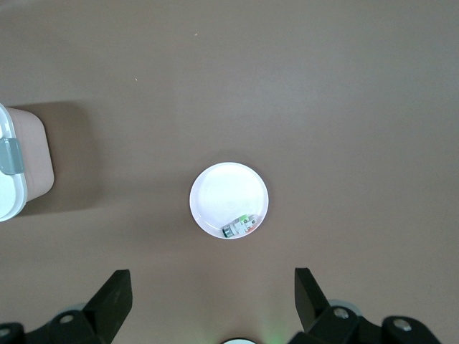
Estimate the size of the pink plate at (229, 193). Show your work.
True size ≈ 18.5 cm
Edges: (189, 200), (268, 200)
Apparent size = 268 − 189 = 79 px
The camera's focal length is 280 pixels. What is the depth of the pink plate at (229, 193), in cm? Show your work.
Depth = focal length × true size ÷ apparent size = 280 × 18.5 ÷ 79 = 65.6 cm
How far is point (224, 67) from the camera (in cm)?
62.2
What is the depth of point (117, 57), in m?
0.620
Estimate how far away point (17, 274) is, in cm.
69.6
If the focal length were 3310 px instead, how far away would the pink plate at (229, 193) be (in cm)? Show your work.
Depth = focal length × true size ÷ apparent size = 3310 × 18.5 ÷ 79 = 775.1 cm
